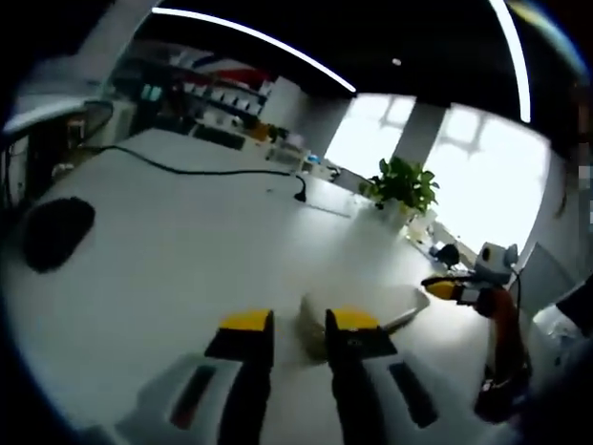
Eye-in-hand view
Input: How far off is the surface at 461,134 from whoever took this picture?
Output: 1861 millimetres.
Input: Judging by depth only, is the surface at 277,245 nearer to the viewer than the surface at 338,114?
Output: yep
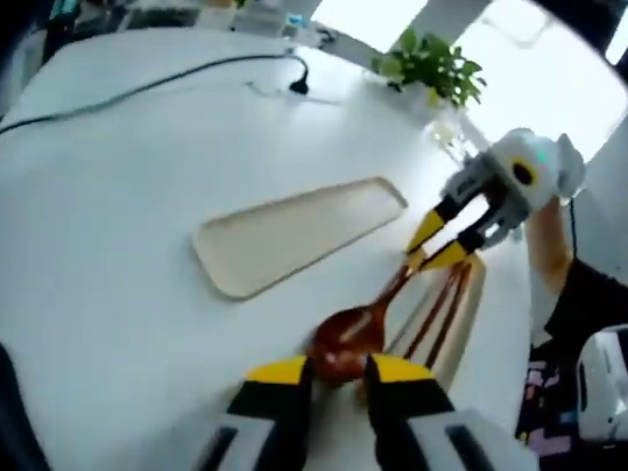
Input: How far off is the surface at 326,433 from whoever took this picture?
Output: 100 millimetres.
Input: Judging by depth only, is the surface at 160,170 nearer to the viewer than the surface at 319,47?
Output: yep
